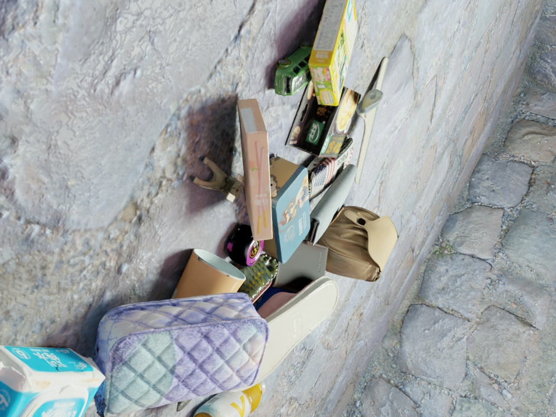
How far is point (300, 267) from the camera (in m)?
0.948
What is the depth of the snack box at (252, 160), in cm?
65.8
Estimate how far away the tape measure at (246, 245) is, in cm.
78.8
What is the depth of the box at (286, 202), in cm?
82.5
